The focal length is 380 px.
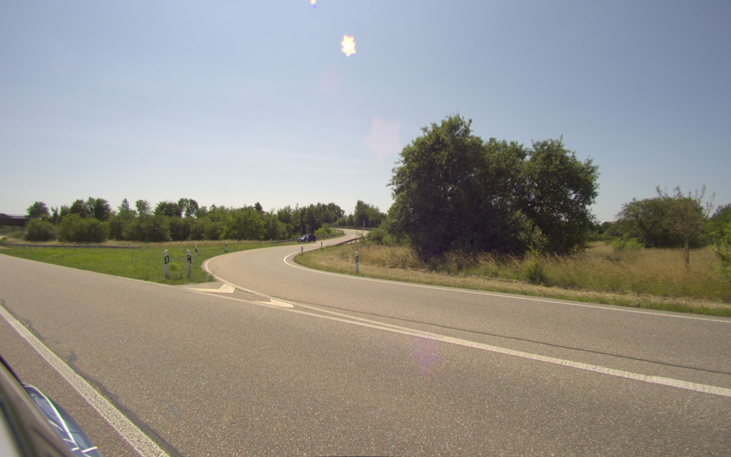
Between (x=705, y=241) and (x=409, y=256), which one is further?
(x=705, y=241)

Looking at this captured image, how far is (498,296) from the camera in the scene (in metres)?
9.99

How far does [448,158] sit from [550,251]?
7.37 m

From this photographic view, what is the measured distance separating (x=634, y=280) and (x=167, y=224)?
270ft

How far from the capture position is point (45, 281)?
515 inches

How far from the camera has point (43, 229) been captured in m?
79.3

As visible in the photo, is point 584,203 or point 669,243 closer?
point 584,203

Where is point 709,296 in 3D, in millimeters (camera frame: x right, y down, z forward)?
(9795, 1883, 10624)

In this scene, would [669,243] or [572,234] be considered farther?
[669,243]

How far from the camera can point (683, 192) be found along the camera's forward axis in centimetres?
1405

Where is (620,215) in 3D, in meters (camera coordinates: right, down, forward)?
(28.78, -1.29, 42.03)

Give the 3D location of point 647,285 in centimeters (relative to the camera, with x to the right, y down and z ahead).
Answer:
(903, 180, 1195)

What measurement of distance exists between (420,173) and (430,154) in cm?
140

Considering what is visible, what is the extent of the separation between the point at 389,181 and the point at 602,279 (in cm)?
1352

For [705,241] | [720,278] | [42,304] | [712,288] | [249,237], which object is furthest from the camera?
[249,237]

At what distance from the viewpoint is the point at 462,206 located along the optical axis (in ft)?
68.4

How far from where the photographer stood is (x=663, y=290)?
37.4ft

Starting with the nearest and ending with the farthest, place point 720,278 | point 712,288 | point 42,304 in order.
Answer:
1. point 42,304
2. point 712,288
3. point 720,278

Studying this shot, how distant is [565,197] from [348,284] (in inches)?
617

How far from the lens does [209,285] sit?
1186 cm

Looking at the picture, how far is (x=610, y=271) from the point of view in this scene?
512 inches

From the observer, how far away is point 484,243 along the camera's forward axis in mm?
21251

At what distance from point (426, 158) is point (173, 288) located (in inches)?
613
